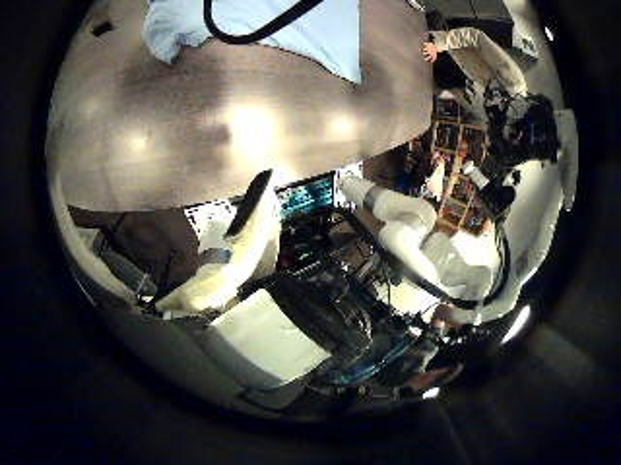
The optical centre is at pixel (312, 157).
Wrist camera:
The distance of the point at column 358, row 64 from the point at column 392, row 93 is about 0.189 m.
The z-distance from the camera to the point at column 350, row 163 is 0.407 m.
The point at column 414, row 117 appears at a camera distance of 0.550 m.
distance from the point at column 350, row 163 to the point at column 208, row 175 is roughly 0.345 m
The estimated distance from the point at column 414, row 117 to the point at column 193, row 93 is 0.742 m.
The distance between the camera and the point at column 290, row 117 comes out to 0.290 m.
